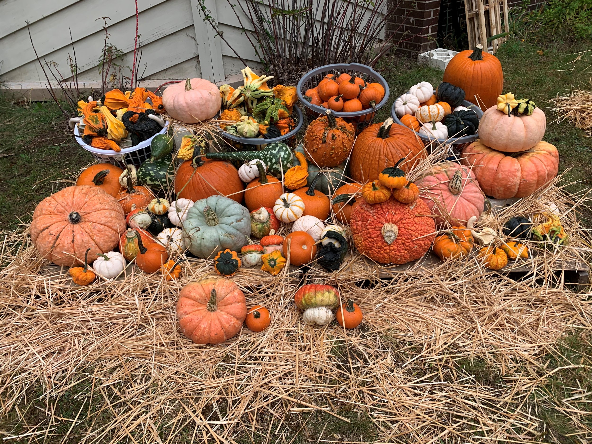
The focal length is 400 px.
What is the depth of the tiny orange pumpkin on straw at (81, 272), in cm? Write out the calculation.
Endpoints: (90, 249), (69, 272)
Actual span ≈ 25.3 cm
Span in pixels = √((90 − 69)² + (272 − 249)²) = 31 px
Distance = focal length × actual span / span in pixels = 400 × 25.3 / 31 = 326.5 cm
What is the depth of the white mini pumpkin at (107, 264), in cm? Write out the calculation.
Endpoints: (92, 264), (125, 264)
Actual span ≈ 26.5 cm
Span in pixels = 125 − 92 = 33 px
Distance = focal length × actual span / span in pixels = 400 × 26.5 / 33 = 321.2 cm
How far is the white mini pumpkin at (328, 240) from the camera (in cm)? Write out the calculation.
Endpoints: (320, 235), (344, 235)
Actual span ≈ 19.5 cm
Span in pixels = 344 − 320 = 24 px
Distance = focal length × actual span / span in pixels = 400 × 19.5 / 24 = 325.0 cm
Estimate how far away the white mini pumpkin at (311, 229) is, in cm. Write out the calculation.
Endpoints: (294, 222), (321, 234)
Actual span ≈ 25.3 cm
Span in pixels = √((321 − 294)² + (234 − 222)²) = 30 px
Distance = focal length × actual span / span in pixels = 400 × 25.3 / 30 = 337.3 cm
